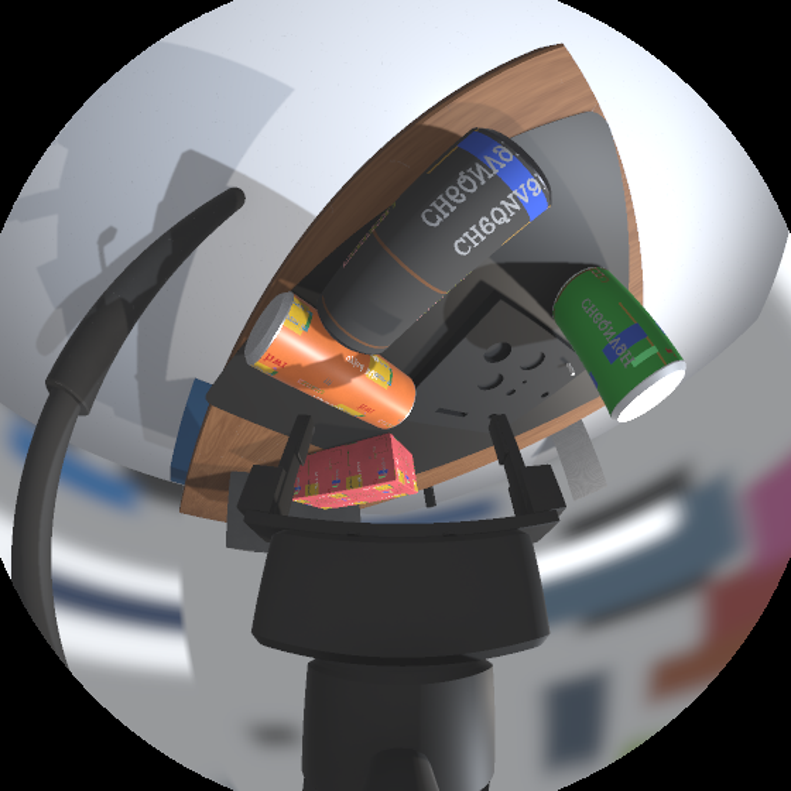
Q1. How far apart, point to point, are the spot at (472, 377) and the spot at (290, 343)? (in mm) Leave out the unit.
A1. 174

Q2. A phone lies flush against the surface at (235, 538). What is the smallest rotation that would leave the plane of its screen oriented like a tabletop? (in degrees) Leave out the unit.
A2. 90

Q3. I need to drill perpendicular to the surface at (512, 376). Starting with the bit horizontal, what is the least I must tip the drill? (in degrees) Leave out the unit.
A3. 90

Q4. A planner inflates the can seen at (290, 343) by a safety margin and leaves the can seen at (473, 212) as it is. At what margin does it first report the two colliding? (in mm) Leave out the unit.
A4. 6

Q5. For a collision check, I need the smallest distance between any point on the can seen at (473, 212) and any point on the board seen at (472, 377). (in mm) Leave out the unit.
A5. 54

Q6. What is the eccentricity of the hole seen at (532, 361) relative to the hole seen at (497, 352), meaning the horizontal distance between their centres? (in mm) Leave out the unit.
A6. 48

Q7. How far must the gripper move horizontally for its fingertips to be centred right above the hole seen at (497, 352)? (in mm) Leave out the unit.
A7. 105

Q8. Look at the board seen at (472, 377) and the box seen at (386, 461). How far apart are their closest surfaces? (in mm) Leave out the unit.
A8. 51

